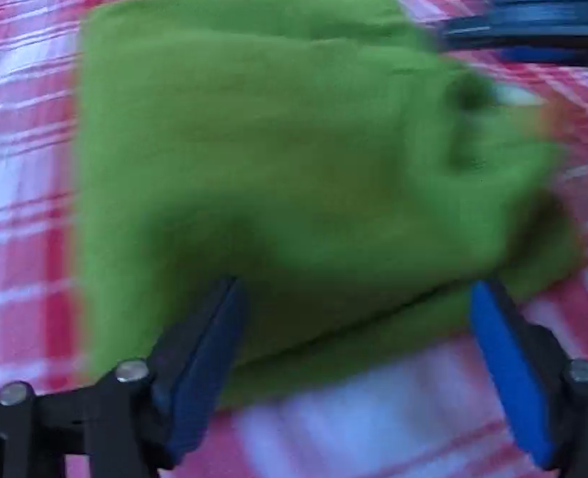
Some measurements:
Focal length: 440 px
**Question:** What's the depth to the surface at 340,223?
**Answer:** 14.7 cm

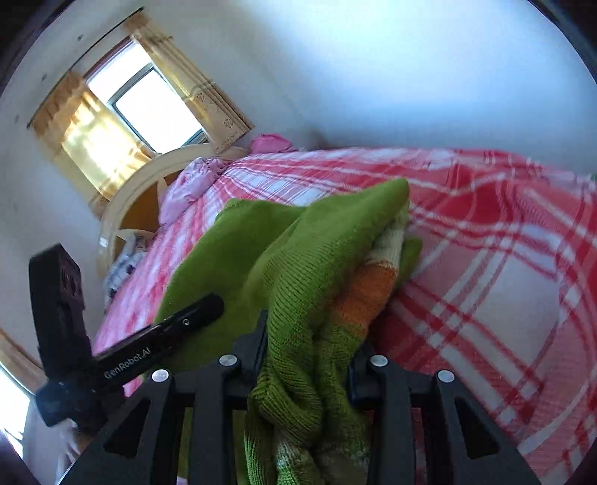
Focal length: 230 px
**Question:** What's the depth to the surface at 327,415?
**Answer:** 6.7 cm

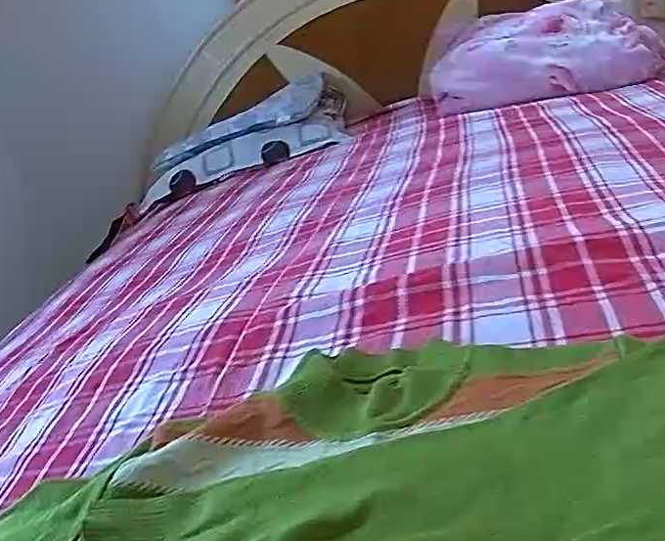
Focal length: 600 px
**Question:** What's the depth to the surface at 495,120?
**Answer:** 117.7 cm

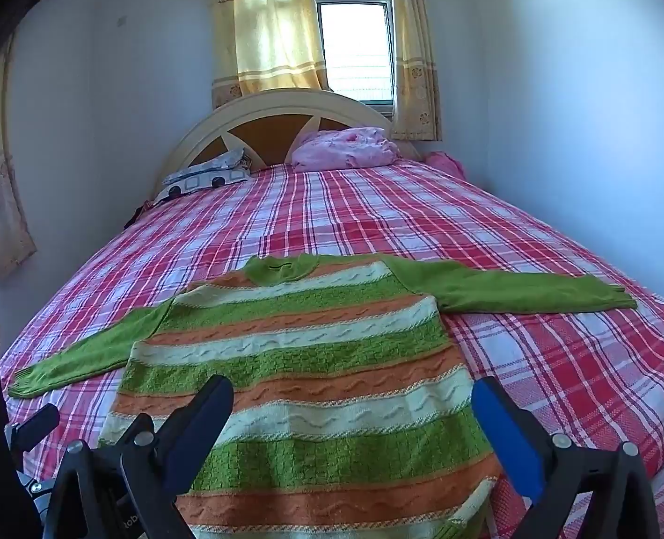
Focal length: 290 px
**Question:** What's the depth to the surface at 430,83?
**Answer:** 160.3 cm

